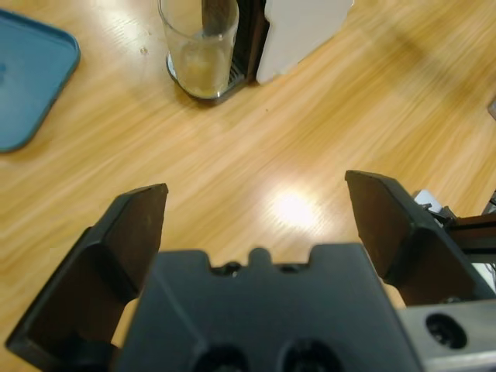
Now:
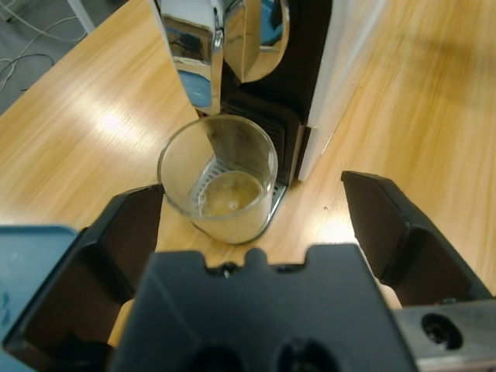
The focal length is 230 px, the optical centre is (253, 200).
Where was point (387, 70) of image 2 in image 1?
[357, 39]
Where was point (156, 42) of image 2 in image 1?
out of view
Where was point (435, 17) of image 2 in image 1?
[416, 19]
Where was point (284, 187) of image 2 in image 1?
[242, 76]
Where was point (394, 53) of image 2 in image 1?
[370, 29]
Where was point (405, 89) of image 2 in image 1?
[362, 58]
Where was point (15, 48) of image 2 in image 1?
out of view
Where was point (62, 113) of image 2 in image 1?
out of view
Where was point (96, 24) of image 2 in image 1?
out of view
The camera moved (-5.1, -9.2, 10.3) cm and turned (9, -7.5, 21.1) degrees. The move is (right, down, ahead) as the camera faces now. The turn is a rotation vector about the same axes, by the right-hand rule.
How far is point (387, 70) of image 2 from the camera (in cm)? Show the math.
Match in image 1: (357, 39)
Lens distortion: small
Without the rotation = (357, 39) rotated by (-9, 7.5, -21.1) degrees = (325, 52)
Shift in x = 325 - 387 = -62 px
Pixels from centre = 325 - 253 = 72 px
Depth = (focal length × move right - pixels from centre × move ahead) / shift = (230 × (-5.1) - 72 × 10.3) / (-62) = (-1173 - 741.6) / (-62) = -1914.6 / (-62) = 30.9 cm
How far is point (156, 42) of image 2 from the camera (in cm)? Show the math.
Match in image 1: out of view, so can't triangulate
Depth ≈ 35.0 cm
